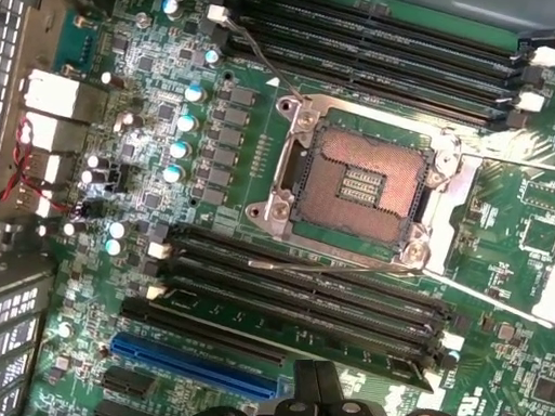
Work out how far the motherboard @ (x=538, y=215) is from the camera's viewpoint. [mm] Looks like 209 millimeters.
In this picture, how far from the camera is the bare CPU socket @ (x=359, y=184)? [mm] The camera is 215 millimeters from the bare CPU socket @ (x=359, y=184).
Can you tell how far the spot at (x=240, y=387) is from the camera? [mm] I'd estimate 219 millimeters.
